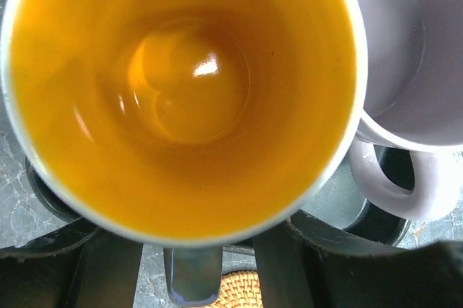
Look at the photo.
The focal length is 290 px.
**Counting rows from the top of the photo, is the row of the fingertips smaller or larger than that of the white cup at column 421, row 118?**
larger

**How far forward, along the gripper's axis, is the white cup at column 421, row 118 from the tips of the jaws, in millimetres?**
23

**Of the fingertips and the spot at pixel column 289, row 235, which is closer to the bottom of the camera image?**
the spot at pixel column 289, row 235

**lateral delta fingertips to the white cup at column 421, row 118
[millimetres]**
113 to the right

